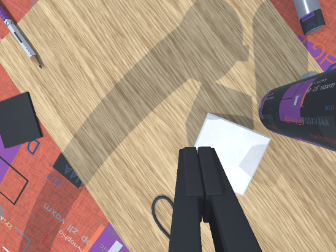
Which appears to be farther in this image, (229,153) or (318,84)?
(229,153)

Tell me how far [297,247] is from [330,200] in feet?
0.225

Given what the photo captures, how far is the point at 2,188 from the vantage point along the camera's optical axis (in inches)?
11.49

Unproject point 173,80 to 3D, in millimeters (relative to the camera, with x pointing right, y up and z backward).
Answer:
(8, 56, -218)

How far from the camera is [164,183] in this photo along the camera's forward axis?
23.2 cm

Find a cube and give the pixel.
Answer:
(234,149)

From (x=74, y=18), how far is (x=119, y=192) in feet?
0.795

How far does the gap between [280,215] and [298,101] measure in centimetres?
16.2

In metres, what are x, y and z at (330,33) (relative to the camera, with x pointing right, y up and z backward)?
(0.173, 0.099, -0.180)

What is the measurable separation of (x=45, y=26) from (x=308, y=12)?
0.320 meters

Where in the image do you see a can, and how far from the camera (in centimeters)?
[325, 110], 8.4 centimeters

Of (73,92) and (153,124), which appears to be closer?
(153,124)

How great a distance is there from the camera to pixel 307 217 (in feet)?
0.649

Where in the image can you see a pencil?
(13,29)

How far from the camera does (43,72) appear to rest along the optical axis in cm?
25.7

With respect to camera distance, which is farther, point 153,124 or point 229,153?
point 153,124

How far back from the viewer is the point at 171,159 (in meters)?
0.227

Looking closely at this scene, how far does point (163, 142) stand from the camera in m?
0.228

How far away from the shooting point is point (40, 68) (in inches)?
10.14

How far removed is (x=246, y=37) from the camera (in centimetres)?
19.7

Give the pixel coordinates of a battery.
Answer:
[307, 4]

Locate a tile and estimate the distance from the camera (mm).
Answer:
(17,120), 269 mm
